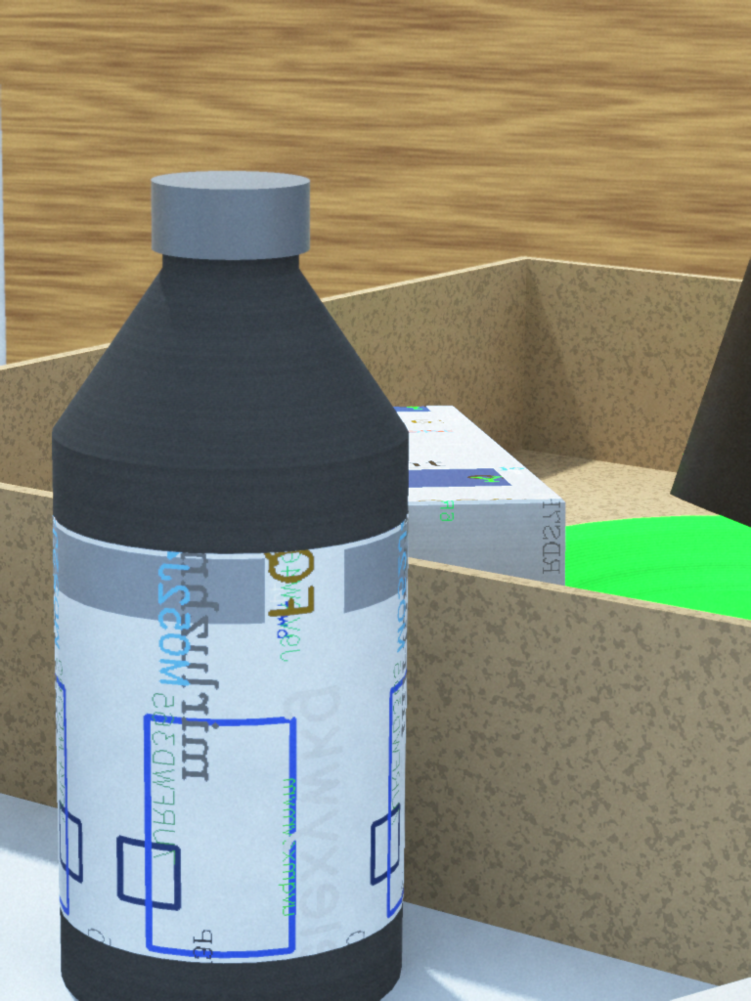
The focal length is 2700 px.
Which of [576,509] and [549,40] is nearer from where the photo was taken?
[576,509]

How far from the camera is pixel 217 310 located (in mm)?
499

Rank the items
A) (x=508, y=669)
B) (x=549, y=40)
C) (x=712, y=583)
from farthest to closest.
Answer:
(x=549, y=40), (x=712, y=583), (x=508, y=669)

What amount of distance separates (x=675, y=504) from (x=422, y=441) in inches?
9.26

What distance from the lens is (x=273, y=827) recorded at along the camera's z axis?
1.657 ft

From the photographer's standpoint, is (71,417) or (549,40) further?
(549,40)

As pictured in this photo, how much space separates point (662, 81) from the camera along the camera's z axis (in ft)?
10.87

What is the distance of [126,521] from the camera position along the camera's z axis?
495 mm

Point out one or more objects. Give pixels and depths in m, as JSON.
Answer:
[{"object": "bottle", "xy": [231, 628], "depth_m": 0.495}]

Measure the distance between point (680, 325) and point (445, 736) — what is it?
427 millimetres

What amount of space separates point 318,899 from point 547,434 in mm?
512

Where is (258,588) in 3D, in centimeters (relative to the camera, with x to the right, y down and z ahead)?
(-2.1, 1.6, 49.4)

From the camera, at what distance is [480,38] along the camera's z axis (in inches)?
131.97

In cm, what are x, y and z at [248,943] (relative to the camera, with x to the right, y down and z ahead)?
(-2.4, 8.3, 50.9)

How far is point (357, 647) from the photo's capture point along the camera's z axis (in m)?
0.51

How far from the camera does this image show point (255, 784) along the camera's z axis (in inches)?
19.77

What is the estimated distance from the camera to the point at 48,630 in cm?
62.7

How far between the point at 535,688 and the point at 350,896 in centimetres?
6.3
